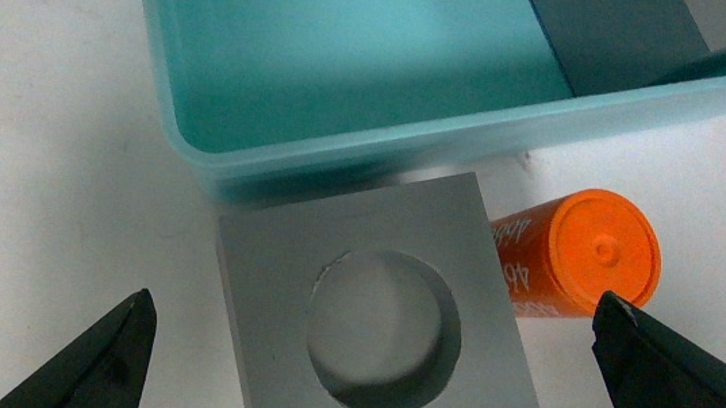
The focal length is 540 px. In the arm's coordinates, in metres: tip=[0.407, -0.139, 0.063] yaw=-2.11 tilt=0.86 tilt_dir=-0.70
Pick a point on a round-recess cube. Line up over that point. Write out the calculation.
Round-recess cube: at (381, 335)
Spot straight below the gripper: (299, 320)
Offset right in the image ≈ 0.028 m
Offset up in the image ≈ -0.003 m
Image right, in the arm's axes = (cos(yaw), sin(yaw)) = (cos(-2.11), sin(-2.11)) = (-0.513, -0.858)
Image up, in the arm's axes = (-sin(yaw), cos(yaw)) = (0.858, -0.513)
Move = offset right · image right + offset up · image up = 0.028 · (-0.513, -0.858) + (-0.003) · (0.858, -0.513) = (-0.017, -0.022) m
Target = tip + move = (0.407, -0.139) + (-0.017, -0.022) = (0.390, -0.161) m
Distance to move = √((-0.017)² + (-0.022)²) = 0.028 m
Lined up already (within 0.02 m)? 0.028 ≥ 0.02, so no
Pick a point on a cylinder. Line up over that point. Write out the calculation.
Cylinder: at (579, 258)
Spot straight below the gripper: (299, 320)
Offset right in the image ≈ 0.098 m
Offset up in the image ≈ 0.024 m
Image right, in the arm's axes = (cos(yaw), sin(yaw)) = (cos(-2.11), sin(-2.11)) = (-0.513, -0.858)
Image up, in the arm's axes = (-sin(yaw), cos(yaw)) = (0.858, -0.513)
Move = offset right · image right + offset up · image up = 0.098 · (-0.513, -0.858) + 0.024 · (0.858, -0.513) = (-0.030, -0.096) m
Target = tip + move = (0.407, -0.139) + (-0.030, -0.096) = (0.377, -0.235) m
Distance to move = √((-0.030)² + (-0.096)²) = 0.101 m
Lined up already (within 0.02 m)? 0.101 ≥ 0.02, so no
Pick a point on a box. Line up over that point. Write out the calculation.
Box: at (342, 14)
Spot straight below the gripper: (299, 320)
Offset right in the image ≈ 0.031 m
Offset up in the image ≈ 0.159 m
Image right, in the arm's axes = (cos(yaw), sin(yaw)) = (cos(-2.11), sin(-2.11)) = (-0.513, -0.858)
Image up, in the arm's axes = (-sin(yaw), cos(yaw)) = (0.858, -0.513)
Move = offset right · image right + offset up · image up = 0.031 · (-0.513, -0.858) + 0.159 · (0.858, -0.513) = (0.121, -0.108) m
Target = tip + move = (0.407, -0.139) + (0.121, -0.108) = (0.528, -0.247) m
Distance to move = √(0.121² + (-0.108)²) = 0.162 m
Lined up already (within 0.02 m)? 0.162 ≥ 0.02, so no
